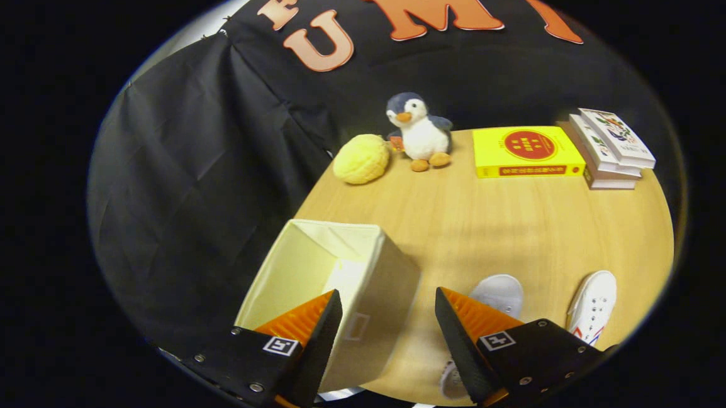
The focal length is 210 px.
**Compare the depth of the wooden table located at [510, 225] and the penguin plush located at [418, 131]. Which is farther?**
penguin plush

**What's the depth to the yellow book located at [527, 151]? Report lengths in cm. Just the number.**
32.6

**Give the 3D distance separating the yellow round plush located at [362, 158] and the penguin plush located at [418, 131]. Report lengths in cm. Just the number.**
16.3

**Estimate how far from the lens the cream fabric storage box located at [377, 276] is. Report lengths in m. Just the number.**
0.208

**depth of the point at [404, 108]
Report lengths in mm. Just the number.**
422

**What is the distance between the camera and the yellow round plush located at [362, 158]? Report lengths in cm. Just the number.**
52.5

